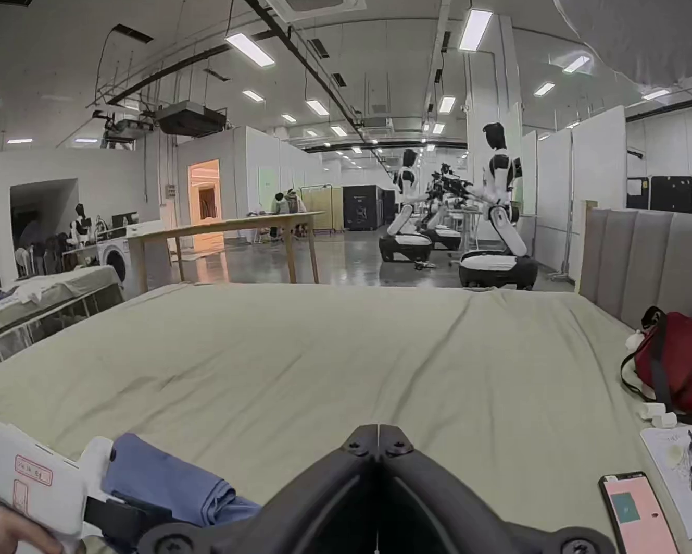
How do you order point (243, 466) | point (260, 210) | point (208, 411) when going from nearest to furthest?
1. point (243, 466)
2. point (208, 411)
3. point (260, 210)

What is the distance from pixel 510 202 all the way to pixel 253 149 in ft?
21.907

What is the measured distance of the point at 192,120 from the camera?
5.911m

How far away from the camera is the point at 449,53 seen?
5495 mm

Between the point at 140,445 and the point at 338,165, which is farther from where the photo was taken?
the point at 338,165

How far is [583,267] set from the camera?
0.898m

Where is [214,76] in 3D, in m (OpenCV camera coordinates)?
(-3.935, -5.838, 6.889)

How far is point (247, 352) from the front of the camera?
0.656 meters

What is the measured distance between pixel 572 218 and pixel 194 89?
9164mm

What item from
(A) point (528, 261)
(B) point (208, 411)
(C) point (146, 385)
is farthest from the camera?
(A) point (528, 261)

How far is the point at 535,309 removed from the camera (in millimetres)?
805

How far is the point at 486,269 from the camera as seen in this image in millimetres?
2309

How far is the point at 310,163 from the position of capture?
27.738 feet

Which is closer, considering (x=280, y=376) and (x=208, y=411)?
(x=208, y=411)

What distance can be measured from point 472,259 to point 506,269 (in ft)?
1.092

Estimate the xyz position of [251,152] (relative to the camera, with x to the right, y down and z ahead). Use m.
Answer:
(-2.477, -3.206, 7.031)

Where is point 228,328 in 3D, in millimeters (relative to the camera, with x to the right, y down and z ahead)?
(-338, 141, 802)

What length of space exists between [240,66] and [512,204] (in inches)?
314.55

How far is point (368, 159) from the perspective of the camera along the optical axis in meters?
8.082

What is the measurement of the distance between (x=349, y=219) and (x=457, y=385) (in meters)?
7.970

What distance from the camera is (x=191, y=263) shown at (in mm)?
5702

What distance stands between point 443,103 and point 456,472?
7720 millimetres

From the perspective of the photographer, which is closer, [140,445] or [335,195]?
[140,445]
